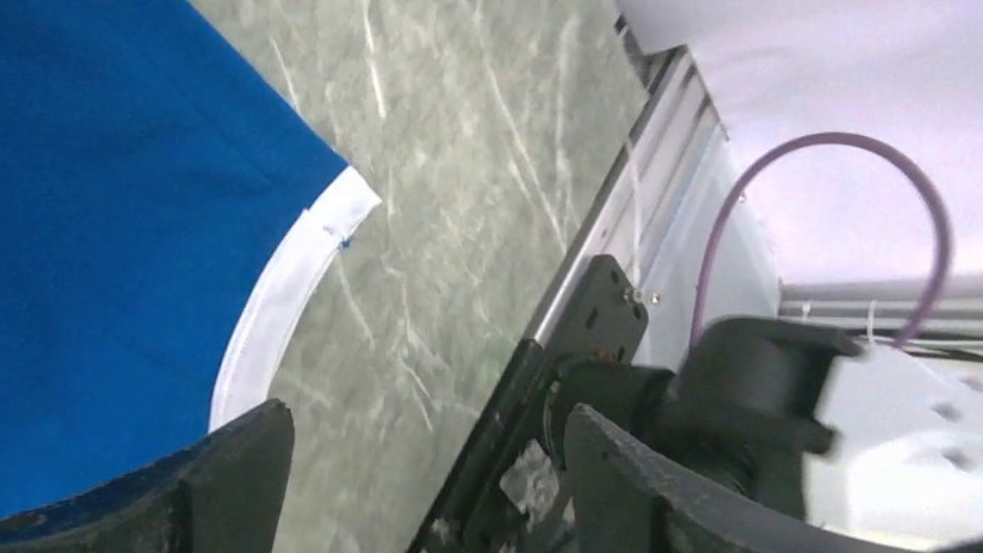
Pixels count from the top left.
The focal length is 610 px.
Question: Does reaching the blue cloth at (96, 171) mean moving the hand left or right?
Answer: Left.

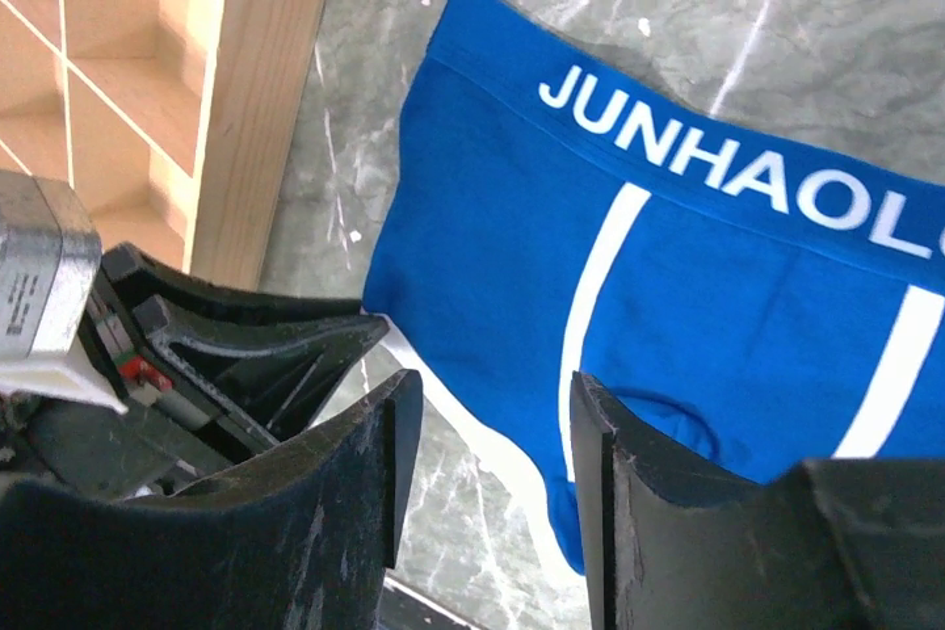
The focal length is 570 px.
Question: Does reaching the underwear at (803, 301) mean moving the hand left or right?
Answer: Right.

